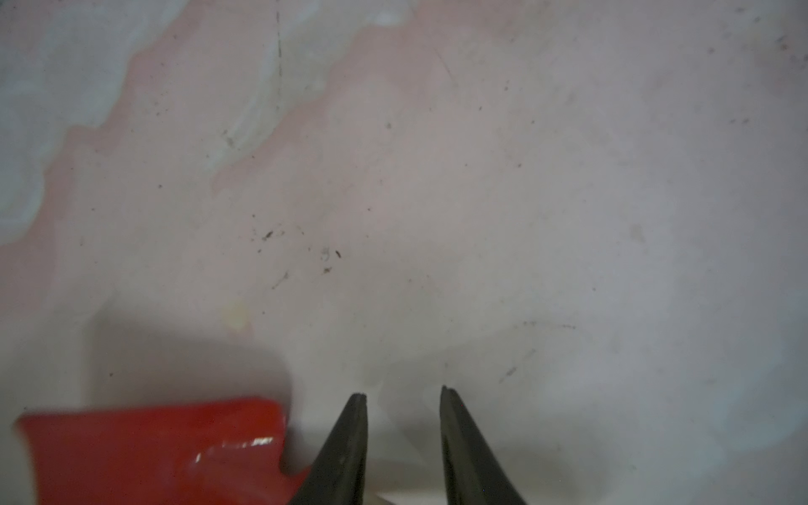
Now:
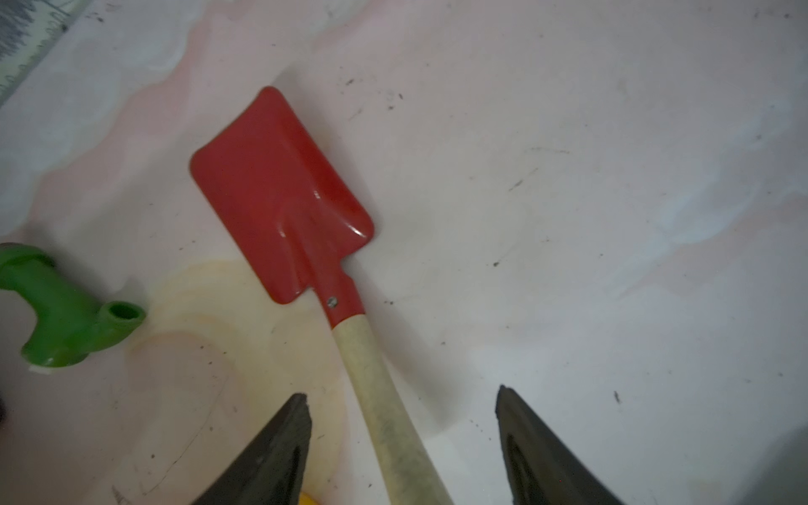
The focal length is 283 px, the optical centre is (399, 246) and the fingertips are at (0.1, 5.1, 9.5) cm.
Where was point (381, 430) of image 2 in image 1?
out of view
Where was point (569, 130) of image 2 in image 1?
[572, 295]
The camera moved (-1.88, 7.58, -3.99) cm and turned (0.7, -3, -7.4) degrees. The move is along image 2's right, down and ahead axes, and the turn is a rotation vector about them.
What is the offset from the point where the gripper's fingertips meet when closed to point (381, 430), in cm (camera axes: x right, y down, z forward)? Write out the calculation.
In image 1: out of view, so can't triangulate
Estimated depth ≈ 10.9 cm
Right of the camera ≈ -0.7 cm
Down from the camera ≈ 6.6 cm
Offset = (right, down, depth) - fingertips = (-0.7, 6.6, 10.9) - (0.1, 5.1, 9.5) = (-0.8, 1.5, 1.4) cm
Would closing now pinch that exact spot? no
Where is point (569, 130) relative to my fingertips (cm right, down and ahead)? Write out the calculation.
In image 1: (572, 295)
Lens distortion: small
With the camera's turn undone = (572, 295) rotated by (-0.7, 3, 7.4) degrees = (585, 324)
Disparity in y = 324 - 130 = 194 px
Pixels from centre = 324 - 246 = 78 px
Depth = (focal length · move down - pixels from centre · move ahead) / disparity = (283 · 7.58 - 78 · (-3.99)) / 194 = (2145.14 - (-311.22)) / 194 = 2456.36 / 194 = 12.7 cm
Right of the camera ≈ 7.6 cm
Down from the camera ≈ -4.9 cm
Offset = (right, down, depth) - fingertips = (7.6, -4.9, 12.7) - (0.1, 5.1, 9.5) = (7.5, -10.0, 3.2) cm
Would closing now pinch that exact spot? no
